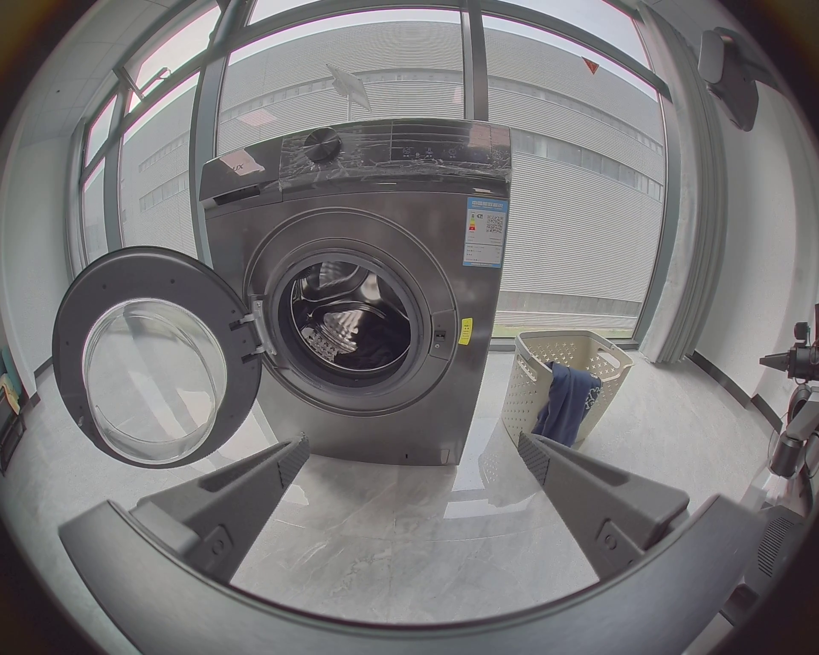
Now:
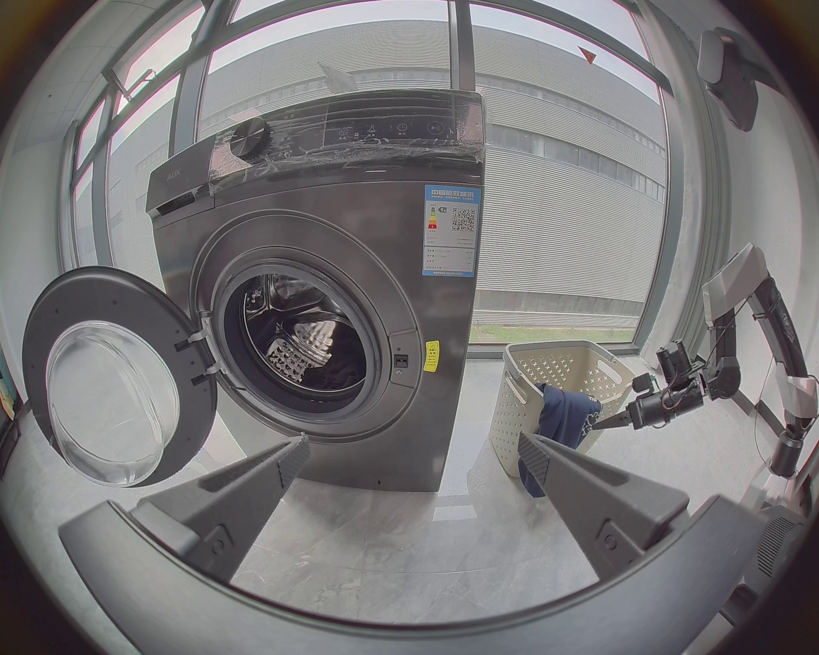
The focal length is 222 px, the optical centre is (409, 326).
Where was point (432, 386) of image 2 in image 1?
[464, 358]
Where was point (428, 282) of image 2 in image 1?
[466, 272]
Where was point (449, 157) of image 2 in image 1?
[487, 177]
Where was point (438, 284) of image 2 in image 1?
[473, 274]
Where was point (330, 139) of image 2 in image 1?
[396, 155]
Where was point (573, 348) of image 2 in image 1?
[575, 337]
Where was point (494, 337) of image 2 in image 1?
[499, 334]
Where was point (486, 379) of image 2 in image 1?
[496, 369]
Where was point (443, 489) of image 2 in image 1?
[463, 463]
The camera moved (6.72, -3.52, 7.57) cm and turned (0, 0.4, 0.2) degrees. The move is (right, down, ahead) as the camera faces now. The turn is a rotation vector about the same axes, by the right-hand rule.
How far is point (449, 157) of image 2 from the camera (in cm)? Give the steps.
Same point in image 1: (487, 177)
Lens distortion: too large to triangulate
Depth by eye ~ 20.7 cm
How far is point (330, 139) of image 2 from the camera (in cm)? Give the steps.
Same point in image 1: (396, 155)
Lens distortion: too large to triangulate
Depth by eye ~ 19.9 cm
